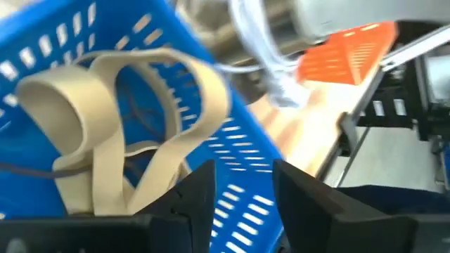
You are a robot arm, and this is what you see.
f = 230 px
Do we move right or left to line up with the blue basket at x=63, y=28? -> Looks like left.
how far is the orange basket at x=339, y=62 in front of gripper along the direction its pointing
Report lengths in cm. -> Roughly 11.6 cm ahead of the tips.
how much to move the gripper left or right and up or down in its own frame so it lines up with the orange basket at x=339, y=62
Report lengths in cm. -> You'd move 9.2 cm to the right and 4.2 cm up.
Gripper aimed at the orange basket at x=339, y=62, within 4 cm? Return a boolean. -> false
